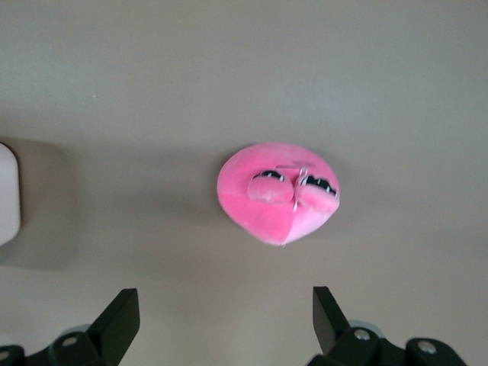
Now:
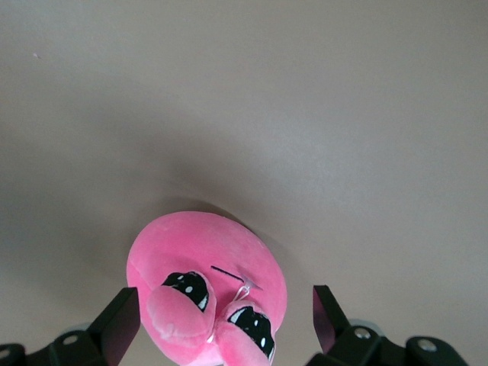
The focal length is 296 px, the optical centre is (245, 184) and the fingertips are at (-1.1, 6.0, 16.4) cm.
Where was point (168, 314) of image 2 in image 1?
[265, 186]
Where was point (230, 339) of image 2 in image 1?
[307, 191]
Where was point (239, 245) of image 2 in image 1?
[288, 151]
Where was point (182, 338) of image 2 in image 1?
[279, 196]
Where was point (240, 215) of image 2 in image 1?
[279, 141]
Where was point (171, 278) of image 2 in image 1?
[256, 175]
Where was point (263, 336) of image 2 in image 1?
[327, 186]
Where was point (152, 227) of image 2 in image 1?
[226, 166]
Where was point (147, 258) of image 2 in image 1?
[233, 181]
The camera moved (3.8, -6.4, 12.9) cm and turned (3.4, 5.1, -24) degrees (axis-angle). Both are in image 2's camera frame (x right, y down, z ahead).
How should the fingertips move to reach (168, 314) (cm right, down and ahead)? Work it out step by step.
Match in image 1: (265, 186)
Lens distortion: small
Corrected for the turn = (265, 186) rotated by (-3.4, -5.1, 24) degrees = (233, 206)
Parallax in y = 206 - 314 = -108 px
Pixels from centre = 206 - 184 = 22 px
Depth = (focal length * move down - pixels from centre * move ahead) / parallax = (296 * (-6.4) - 22 * 12.9) / (-108) = (-1894.4 - 283.8) / (-108) = -2178.2 / (-108) = 20.2 cm
Right of the camera = (x - centre x) * depth / focal length = (168 - 245) * 20.2 / 296 = -5.3 cm
Down from the camera = (y - centre y) * depth / focal length = (314 - 184) * 20.2 / 296 = 8.9 cm
From the fingertips = (right, down, depth) - fingertips = (-5.3, 8.9, 20.2) - (-1.1, 6.0, 16.4) = (-4.2, 2.9, 3.8) cm
Between the fingers? no
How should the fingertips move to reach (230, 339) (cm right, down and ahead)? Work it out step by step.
Match in image 1: (307, 191)
Lens distortion: small
Corrected for the turn = (307, 191) rotated by (-3.4, -5.1, 24) degrees = (269, 227)
Parallax in y = 227 - 339 = -112 px
Pixels from centre = 227 - 184 = 43 px
Depth = (focal length * move down - pixels from centre * move ahead) / parallax = (296 * (-6.4) - 43 * 12.9) / (-112) = (-1894.4 - 554.7) / (-112) = -2449.1 / (-112) = 21.9 cm
Right of the camera: about -1.1 cm
Down from the camera: about 11.7 cm
From the fingertips = (right, down, depth) - fingertips = (-1.1, 11.7, 21.9) - (-1.1, 6.0, 16.4) = (0.0, 5.7, 5.5) cm
Between the fingers? no
